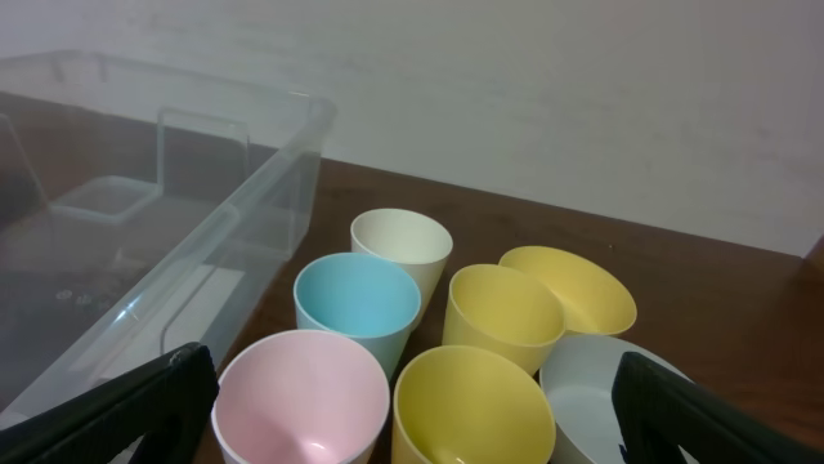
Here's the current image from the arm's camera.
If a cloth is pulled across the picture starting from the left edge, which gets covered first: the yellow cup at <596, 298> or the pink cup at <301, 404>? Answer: the pink cup
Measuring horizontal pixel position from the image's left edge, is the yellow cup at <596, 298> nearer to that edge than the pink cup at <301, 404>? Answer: no
